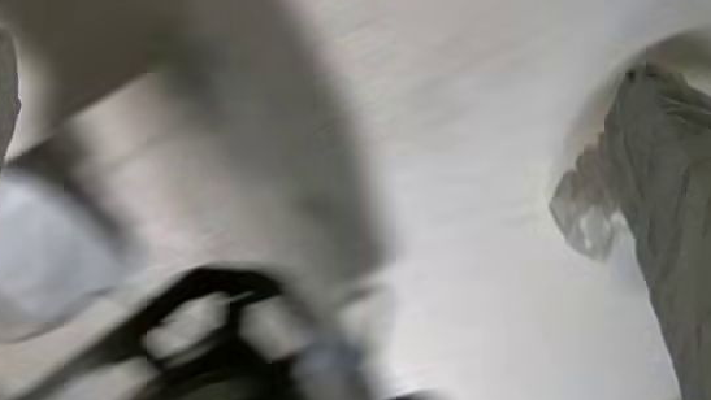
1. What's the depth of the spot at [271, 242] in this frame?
326 millimeters
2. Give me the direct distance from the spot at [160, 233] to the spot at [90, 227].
26 millimeters
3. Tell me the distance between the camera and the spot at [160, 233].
305 millimeters
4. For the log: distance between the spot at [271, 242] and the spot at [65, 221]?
80 millimeters
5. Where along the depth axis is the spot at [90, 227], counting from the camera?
292 millimeters
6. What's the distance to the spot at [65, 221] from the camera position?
287 millimeters
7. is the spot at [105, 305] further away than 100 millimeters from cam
yes
